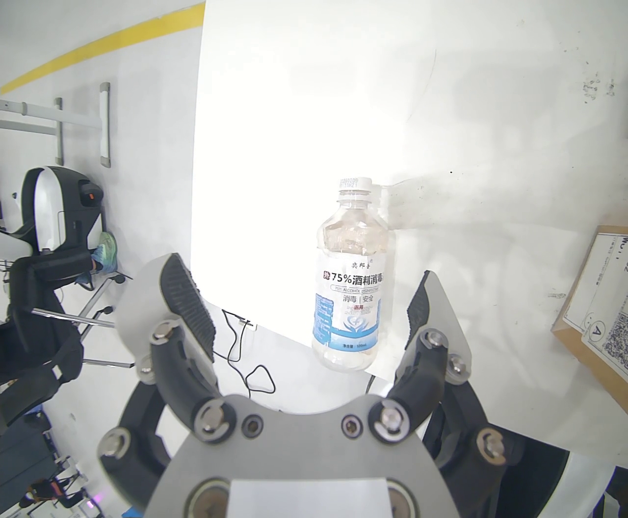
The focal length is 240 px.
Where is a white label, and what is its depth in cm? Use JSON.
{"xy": [350, 281], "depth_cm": 20.2}
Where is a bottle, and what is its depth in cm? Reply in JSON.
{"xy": [354, 238], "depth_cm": 19.7}
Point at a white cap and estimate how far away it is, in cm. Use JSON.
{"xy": [360, 182], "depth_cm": 19.4}
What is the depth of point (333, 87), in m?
0.23
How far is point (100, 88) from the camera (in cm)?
125.6
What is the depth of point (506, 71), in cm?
17.2
